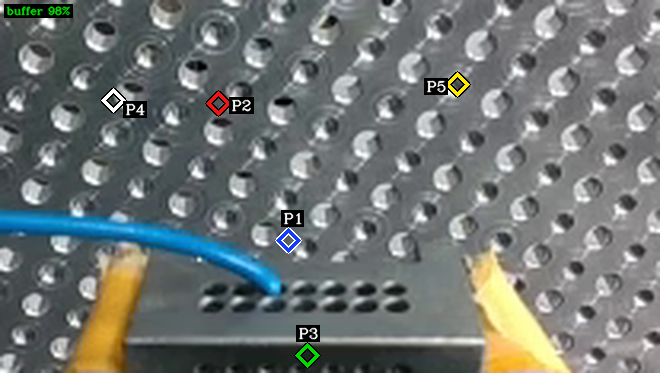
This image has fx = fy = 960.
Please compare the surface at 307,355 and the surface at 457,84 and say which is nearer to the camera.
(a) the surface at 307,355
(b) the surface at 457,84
a
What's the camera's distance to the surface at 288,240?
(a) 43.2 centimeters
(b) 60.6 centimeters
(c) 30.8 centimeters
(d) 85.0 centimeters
c
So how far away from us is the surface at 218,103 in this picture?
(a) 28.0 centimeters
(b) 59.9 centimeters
a
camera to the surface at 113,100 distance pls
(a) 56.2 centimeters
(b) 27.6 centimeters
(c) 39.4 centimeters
b
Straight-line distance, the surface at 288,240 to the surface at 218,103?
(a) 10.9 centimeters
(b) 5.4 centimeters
b
